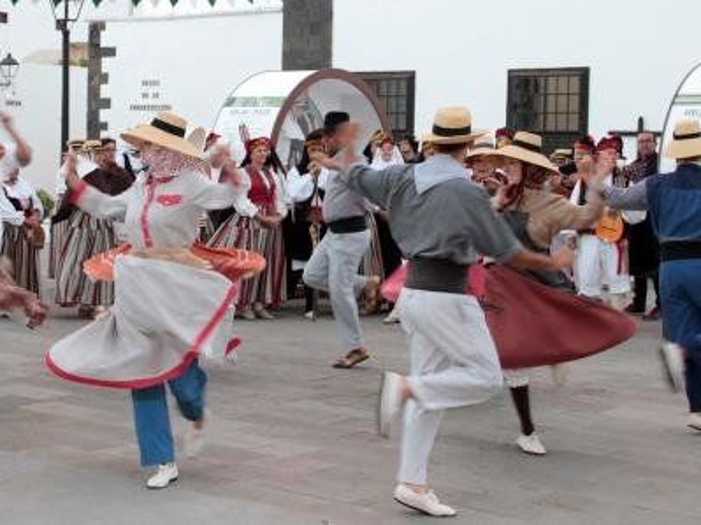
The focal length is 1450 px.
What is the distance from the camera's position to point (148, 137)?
6.55 meters

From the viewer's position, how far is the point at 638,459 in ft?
23.0

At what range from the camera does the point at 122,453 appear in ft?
22.2

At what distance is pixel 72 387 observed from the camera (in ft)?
28.3

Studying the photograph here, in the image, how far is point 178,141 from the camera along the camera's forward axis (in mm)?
6640

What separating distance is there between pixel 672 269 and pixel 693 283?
162mm

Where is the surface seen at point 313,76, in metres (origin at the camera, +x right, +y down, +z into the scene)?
(-0.37, -1.84, 14.30)

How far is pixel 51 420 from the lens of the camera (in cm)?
756

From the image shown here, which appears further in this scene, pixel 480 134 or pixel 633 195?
pixel 633 195

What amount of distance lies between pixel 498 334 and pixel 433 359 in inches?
46.2

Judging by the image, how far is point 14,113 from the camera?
2553 cm

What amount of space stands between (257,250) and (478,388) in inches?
282

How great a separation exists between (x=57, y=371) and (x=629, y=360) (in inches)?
208

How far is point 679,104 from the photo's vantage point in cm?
1141

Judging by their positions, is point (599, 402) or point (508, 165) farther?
point (599, 402)

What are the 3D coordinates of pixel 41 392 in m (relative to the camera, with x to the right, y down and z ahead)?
(-1.82, 0.77, 8.46)

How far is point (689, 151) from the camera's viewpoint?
7832 millimetres

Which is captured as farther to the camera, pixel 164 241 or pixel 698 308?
pixel 698 308

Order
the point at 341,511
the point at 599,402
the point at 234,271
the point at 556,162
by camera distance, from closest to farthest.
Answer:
the point at 341,511 < the point at 234,271 < the point at 599,402 < the point at 556,162

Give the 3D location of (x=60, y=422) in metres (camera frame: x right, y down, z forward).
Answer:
(-1.52, 0.84, 7.52)

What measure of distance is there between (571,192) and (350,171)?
7285 mm

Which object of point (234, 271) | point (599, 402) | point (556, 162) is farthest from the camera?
point (556, 162)

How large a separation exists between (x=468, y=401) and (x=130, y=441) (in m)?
1.95
